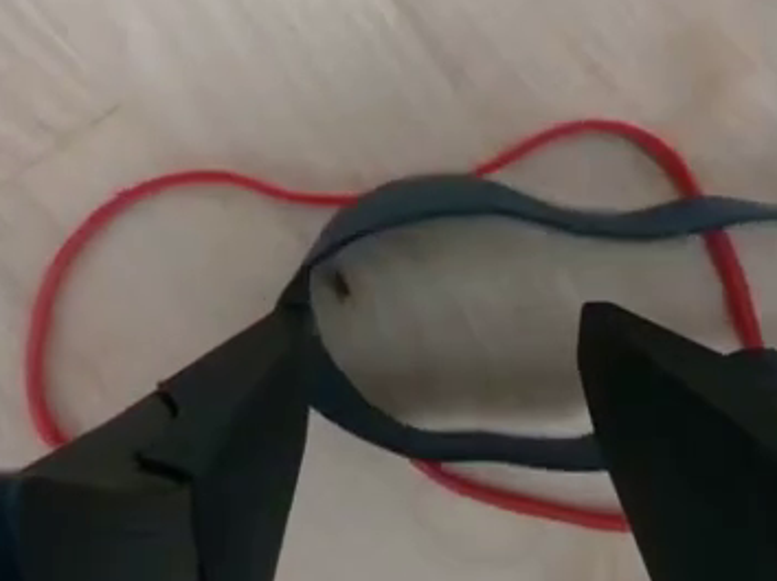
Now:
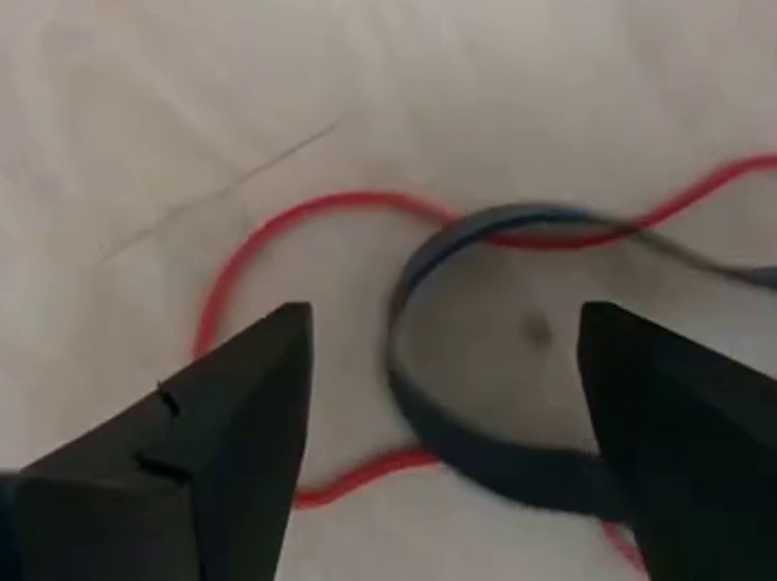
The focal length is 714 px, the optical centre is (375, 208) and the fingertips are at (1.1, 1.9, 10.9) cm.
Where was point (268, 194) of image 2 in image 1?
[61, 180]
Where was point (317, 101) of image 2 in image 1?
[98, 86]
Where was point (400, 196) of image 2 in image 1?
[227, 174]
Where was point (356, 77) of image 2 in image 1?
[134, 58]
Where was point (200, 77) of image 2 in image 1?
out of view
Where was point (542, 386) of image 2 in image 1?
[351, 333]
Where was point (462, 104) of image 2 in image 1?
[245, 79]
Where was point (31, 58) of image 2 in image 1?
out of view
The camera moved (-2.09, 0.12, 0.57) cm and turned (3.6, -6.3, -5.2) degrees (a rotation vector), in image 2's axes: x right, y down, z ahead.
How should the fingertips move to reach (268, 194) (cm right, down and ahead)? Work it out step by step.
Match in image 1: (61, 180)
Lens distortion: small
With the camera's turn undone = (61, 180) rotated by (-3.6, 6.3, 5.2) degrees = (153, 201)
Disparity in x = 153 - 268 = -115 px
Pixels from centre = 153 - 375 = -222 px
Depth = (focal length · move right - pixels from centre · move ahead) / disparity = (714 · (-2.09) - (-222) · 0.57) / (-115) = (-1492.26 - (-126.54)) / (-115) = -1365.72 / (-115) = 11.9 cm
Right of the camera = (x - centre x) · depth / focal length = (268 - 375) · 11.9 / 714 = -1.8 cm
Down from the camera = (y - centre y) · depth / focal length = (194 - 208) · 11.9 / 714 = -0.2 cm
Offset = (right, down, depth) - fingertips = (-1.8, -0.2, 11.9) - (1.1, 1.9, 10.9) = (-2.9, -2.1, 1.0) cm
Would the fingertips close on that exact spot? no
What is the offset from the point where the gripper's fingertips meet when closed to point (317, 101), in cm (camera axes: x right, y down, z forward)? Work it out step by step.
Match in image 1: (98, 86)
Lens distortion: small
With the camera's turn undone = (98, 86) rotated by (-3.6, 6.3, 5.2) degrees = (197, 115)
Disparity in x = 197 - 317 = -120 px
Pixels from centre = 197 - 375 = -178 px
Depth = (focal length · move right - pixels from centre · move ahead) / disparity = (714 · (-2.09) - (-178) · 0.57) / (-120) = (-1492.26 - (-101.46)) / (-120) = -1390.8 / (-120) = 11.6 cm
Right of the camera = (x - centre x) · depth / focal length = (317 - 375) · 11.6 / 714 = -0.9 cm
Down from the camera = (y - centre y) · depth / focal length = (101 - 208) · 11.6 / 714 = -1.7 cm
Offset = (right, down, depth) - fingertips = (-0.9, -1.7, 11.6) - (1.1, 1.9, 10.9) = (-2.0, -3.6, 0.7) cm
Would the fingertips close on that exact spot? no
